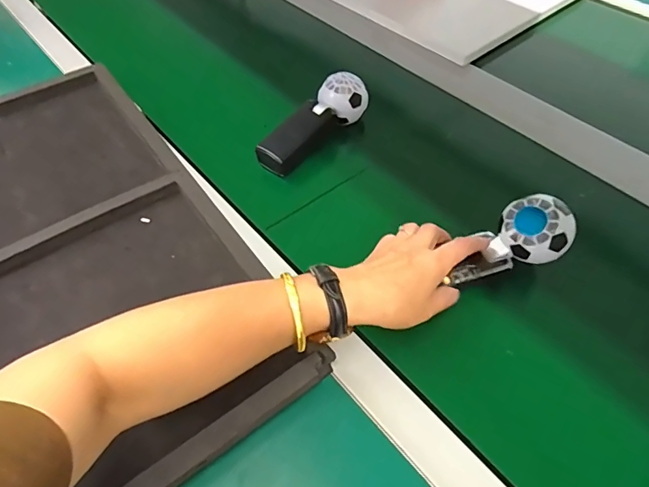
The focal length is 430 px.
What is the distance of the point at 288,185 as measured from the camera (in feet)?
1.781

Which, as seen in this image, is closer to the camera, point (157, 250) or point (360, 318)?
point (360, 318)

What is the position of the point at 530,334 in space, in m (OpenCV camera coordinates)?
(0.208, 0.092, 0.437)

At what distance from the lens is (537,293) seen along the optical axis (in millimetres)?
450

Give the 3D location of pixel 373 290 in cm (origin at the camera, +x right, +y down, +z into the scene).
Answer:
(3.7, 3.5, 32.6)

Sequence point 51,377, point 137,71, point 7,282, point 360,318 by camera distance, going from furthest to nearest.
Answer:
point 137,71 > point 7,282 > point 360,318 > point 51,377

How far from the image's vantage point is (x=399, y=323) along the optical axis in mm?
341

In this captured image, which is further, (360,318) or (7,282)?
(7,282)

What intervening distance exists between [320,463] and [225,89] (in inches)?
37.26

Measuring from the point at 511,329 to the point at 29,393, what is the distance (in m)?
0.409

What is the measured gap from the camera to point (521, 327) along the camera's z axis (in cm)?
44.2

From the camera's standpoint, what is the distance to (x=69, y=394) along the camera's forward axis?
24.0 centimetres

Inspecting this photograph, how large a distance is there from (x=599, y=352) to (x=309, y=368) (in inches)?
10.97

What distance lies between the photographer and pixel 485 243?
15.59 inches

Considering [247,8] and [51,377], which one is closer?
[51,377]

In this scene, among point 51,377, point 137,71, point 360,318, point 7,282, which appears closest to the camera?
point 51,377

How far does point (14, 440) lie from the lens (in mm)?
191

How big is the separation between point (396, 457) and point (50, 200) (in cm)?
43.2

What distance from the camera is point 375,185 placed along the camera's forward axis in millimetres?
620

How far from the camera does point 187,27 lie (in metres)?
0.970

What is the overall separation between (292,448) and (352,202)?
36.0 cm

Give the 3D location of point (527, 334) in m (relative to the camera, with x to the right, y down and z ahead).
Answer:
(0.206, 0.092, 0.438)

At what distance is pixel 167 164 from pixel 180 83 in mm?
642
